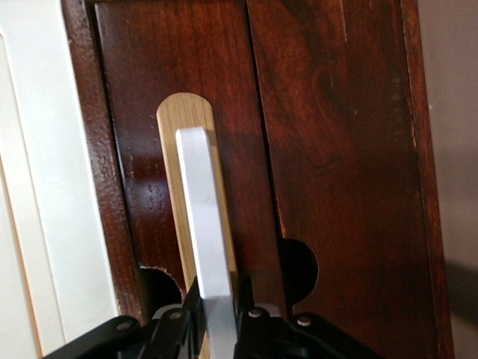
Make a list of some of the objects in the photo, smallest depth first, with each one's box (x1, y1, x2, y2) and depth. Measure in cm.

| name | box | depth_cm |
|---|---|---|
| light wooden strip | [157, 93, 237, 359] | 14.9 |
| dark brown wooden cabinet | [63, 0, 453, 358] | 16.4 |

